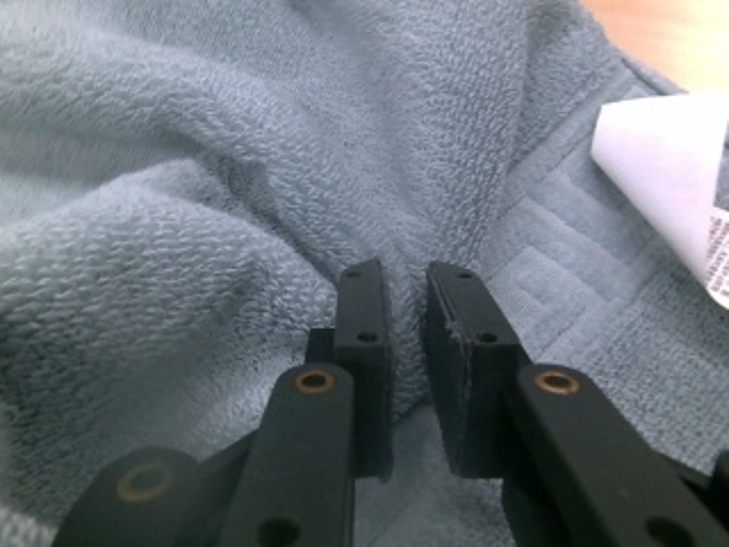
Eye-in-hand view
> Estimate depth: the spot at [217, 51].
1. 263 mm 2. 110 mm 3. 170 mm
3.
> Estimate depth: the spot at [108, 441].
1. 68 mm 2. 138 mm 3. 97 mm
3.
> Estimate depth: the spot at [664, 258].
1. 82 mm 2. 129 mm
2.
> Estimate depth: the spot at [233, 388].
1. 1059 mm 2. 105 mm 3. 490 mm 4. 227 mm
2.
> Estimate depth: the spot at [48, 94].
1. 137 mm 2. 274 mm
1.
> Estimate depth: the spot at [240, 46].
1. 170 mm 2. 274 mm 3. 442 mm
1.
